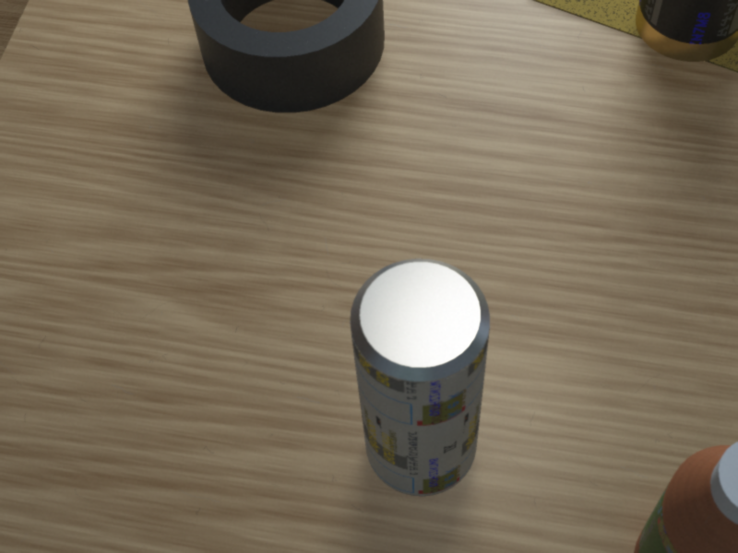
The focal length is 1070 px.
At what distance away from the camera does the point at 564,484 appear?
0.502m

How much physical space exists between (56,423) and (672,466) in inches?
11.82

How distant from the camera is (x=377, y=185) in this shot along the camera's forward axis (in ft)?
1.953

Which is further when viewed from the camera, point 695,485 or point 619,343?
point 619,343

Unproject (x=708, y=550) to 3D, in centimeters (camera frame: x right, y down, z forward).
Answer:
(12.7, 10.3, 39.9)

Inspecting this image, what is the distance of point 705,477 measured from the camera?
0.401m

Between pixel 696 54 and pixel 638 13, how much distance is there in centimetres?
4.3

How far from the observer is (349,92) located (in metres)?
0.628

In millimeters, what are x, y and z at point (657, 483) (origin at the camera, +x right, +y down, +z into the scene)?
(135, 97, 501)

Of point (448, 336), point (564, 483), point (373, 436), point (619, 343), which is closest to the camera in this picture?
point (448, 336)

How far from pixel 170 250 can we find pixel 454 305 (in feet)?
0.749

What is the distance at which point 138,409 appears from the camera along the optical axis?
0.532 metres

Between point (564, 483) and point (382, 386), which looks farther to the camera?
point (564, 483)

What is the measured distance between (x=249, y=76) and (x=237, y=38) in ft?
0.076

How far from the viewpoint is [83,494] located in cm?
51.1

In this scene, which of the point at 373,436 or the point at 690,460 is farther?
the point at 373,436

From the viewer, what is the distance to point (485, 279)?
1.842ft

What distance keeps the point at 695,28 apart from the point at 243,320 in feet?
0.997

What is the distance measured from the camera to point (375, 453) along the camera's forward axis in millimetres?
478

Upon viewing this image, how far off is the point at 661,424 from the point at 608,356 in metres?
0.043

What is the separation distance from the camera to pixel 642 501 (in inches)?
19.55

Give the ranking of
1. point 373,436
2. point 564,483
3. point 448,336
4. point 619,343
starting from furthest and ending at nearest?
1. point 619,343
2. point 564,483
3. point 373,436
4. point 448,336

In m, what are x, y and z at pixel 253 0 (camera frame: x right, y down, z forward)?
(-0.072, -0.172, 0.663)
